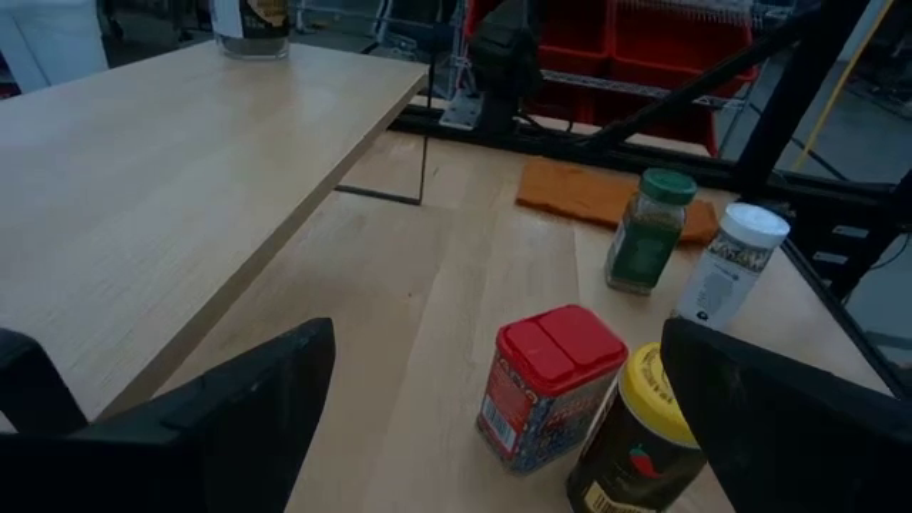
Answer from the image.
Is the yellow-lidded jar horizontally offset to the right of the gripper?
A) No B) Yes
B
What's the sideways direction that gets the gripper clear of the red box located at (x=549, y=385)?
A) right B) left
B
